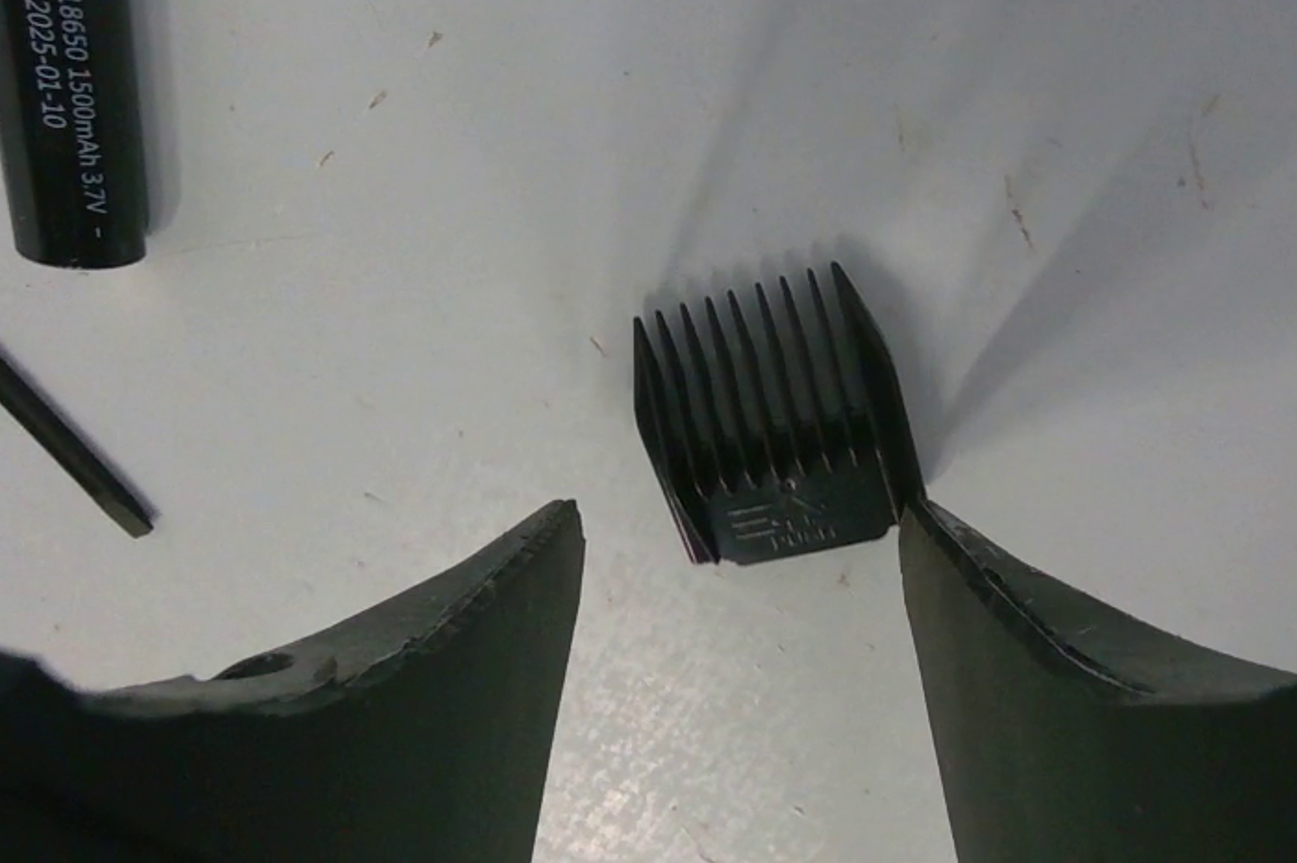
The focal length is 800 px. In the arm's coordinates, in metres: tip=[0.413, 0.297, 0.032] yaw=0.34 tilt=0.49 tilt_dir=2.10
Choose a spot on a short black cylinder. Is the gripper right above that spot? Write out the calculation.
Short black cylinder: at (52, 15)
Going straight down, the gripper lands at: (743, 502)
Error right in the picture ≈ -0.105 m
Error up in the picture ≈ 0.084 m
Picture right, in the arm's axes = (cos(yaw), sin(yaw)) = (cos(0.34), sin(0.34)) = (0.943, 0.333)
Picture up, in the arm's axes = (-sin(yaw), cos(yaw)) = (-0.333, 0.943)
Move = error right × picture right + error up × picture up = -0.105 × (0.943, 0.333) + 0.084 × (-0.333, 0.943) = (-0.127, 0.044) m
New position = tip + move = (0.413, 0.297) + (-0.127, 0.044) = (0.286, 0.341) m
Length of the move = √((-0.127)² + 0.044²) = 0.134 m
Lined up (within 0.02 m)? 0.134 ≥ 0.02, so no
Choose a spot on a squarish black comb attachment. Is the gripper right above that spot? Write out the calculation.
Squarish black comb attachment: at (768, 389)
Going straight down, the gripper lands at: (743, 502)
Error right in the picture ≈ 0.005 m
Error up in the picture ≈ 0.022 m
Picture right, in the arm's axes = (cos(yaw), sin(yaw)) = (cos(0.34), sin(0.34)) = (0.943, 0.333)
Picture up, in the arm's axes = (-sin(yaw), cos(yaw)) = (-0.333, 0.943)
Move = error right × picture right + error up × picture up = 0.005 × (0.943, 0.333) + 0.022 × (-0.333, 0.943) = (-0.003, 0.022) m
New position = tip + move = (0.413, 0.297) + (-0.003, 0.022) = (0.410, 0.319) m
Length of the move = √((-0.003)² + 0.022²) = 0.022 m
Lined up (within 0.02 m)? 0.022 ≥ 0.02, so no
